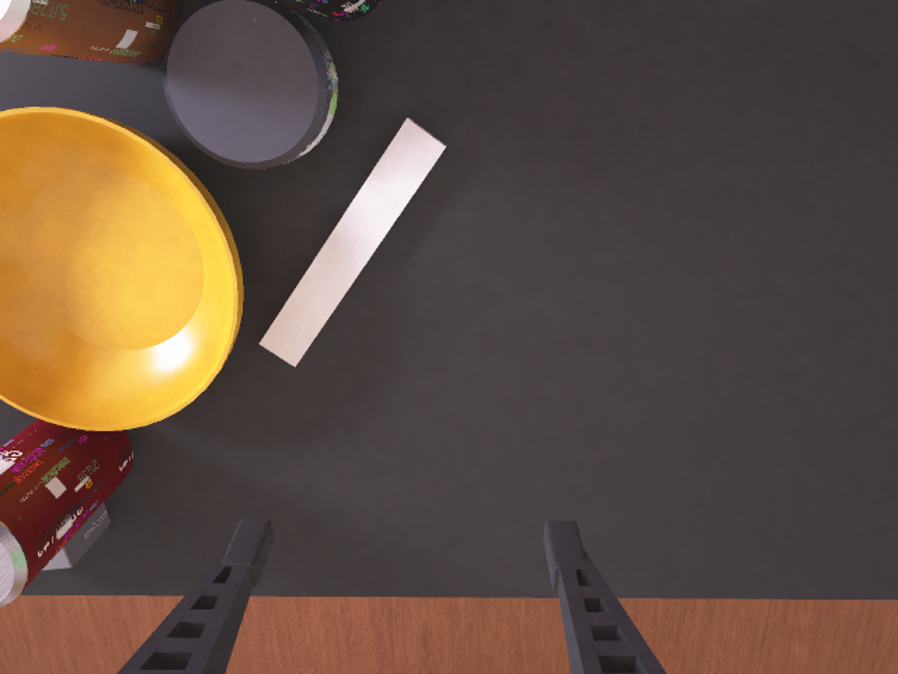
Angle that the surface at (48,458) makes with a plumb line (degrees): 0°
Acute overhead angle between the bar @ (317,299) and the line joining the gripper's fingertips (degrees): 55°
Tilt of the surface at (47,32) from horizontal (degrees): 90°
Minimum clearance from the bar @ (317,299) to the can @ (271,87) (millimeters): 33 millimeters
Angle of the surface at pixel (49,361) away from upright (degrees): 51°
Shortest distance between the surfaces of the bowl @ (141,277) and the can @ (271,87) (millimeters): 11 millimeters
